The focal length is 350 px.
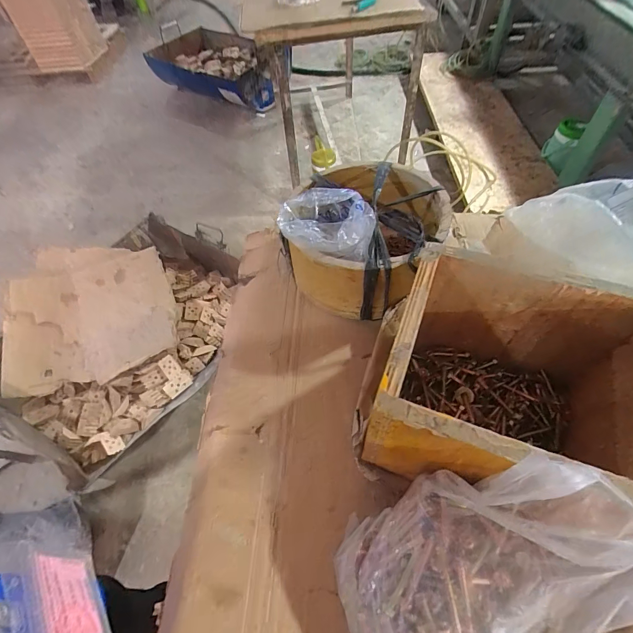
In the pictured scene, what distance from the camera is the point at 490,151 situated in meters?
2.21

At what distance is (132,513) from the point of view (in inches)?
43.98

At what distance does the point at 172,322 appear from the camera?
129.1 cm

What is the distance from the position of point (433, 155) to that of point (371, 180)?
6.280ft

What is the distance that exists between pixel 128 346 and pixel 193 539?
1054mm

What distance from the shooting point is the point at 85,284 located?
1.43 m

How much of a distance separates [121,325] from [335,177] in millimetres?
1113

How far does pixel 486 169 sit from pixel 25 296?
240.4 centimetres

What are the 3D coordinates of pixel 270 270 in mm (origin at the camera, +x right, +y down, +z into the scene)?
(-79, -79, 585)

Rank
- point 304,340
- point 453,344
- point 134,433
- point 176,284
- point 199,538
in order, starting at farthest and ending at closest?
point 176,284
point 134,433
point 304,340
point 453,344
point 199,538

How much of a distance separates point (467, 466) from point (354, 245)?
272 mm

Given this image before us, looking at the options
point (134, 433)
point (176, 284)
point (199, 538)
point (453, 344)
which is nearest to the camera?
point (199, 538)

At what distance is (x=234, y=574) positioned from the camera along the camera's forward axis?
33.9 cm

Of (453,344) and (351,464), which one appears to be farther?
(453,344)

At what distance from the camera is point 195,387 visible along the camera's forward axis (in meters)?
1.22

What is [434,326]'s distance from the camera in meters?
0.44

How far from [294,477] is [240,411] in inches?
4.10

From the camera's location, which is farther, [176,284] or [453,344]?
[176,284]

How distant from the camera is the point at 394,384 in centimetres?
25.5

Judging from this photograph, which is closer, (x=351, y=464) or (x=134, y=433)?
(x=351, y=464)

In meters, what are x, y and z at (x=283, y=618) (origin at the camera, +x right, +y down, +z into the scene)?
(-0.031, 0.278, 0.319)

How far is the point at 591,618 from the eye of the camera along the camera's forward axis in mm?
207

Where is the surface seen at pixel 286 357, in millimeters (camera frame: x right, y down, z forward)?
(-41, 56, 476)
